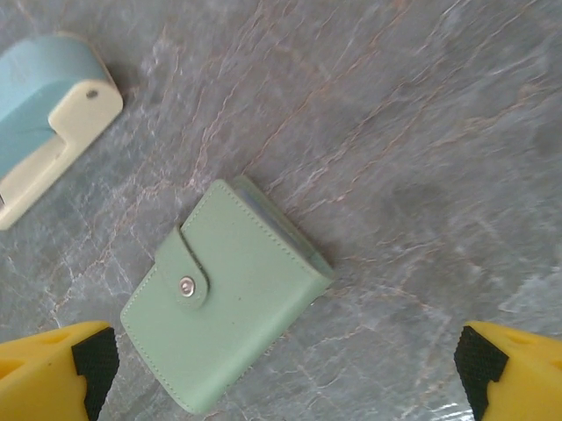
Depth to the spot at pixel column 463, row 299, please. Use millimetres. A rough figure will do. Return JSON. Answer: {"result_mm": 151}
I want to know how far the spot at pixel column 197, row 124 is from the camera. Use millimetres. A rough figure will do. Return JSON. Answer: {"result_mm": 198}
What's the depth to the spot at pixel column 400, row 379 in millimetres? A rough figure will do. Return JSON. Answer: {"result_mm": 160}
